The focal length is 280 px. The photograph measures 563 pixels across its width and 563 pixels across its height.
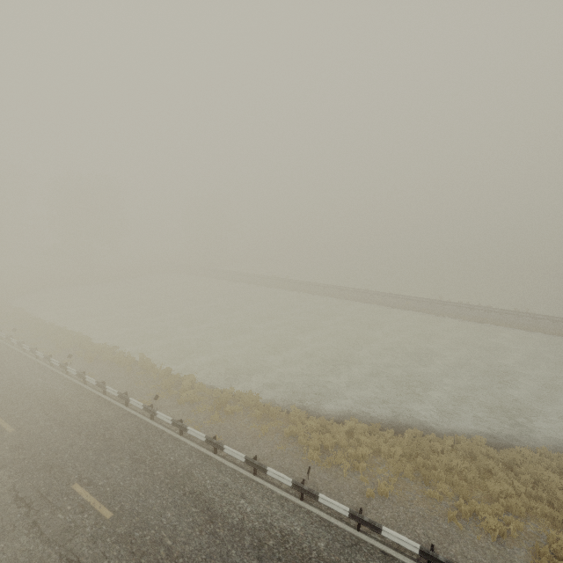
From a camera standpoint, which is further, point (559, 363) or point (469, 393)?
point (559, 363)

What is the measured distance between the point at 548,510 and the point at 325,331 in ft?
62.9

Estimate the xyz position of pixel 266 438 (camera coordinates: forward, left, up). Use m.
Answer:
(12.93, 0.67, -7.21)

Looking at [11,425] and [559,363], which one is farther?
[559,363]

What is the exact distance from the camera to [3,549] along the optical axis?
26.6 ft

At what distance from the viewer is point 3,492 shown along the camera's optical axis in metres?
9.76

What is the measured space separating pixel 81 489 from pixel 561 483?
17.8 meters

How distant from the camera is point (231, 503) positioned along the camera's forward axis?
31.6 feet

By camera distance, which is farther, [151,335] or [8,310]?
[8,310]

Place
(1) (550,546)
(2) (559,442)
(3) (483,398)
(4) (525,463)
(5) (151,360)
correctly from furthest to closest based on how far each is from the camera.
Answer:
(5) (151,360)
(3) (483,398)
(2) (559,442)
(4) (525,463)
(1) (550,546)

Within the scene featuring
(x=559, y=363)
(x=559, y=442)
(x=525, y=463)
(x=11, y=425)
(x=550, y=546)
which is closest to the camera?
(x=550, y=546)

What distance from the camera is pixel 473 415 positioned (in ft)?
51.2

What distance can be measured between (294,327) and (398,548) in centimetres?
2070

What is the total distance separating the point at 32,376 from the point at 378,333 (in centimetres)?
2676

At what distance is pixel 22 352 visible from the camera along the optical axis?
20.1m

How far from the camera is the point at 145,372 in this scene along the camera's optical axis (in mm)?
18219

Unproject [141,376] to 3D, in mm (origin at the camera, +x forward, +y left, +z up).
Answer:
(17797, 8871, -5979)

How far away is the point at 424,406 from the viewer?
53.3ft
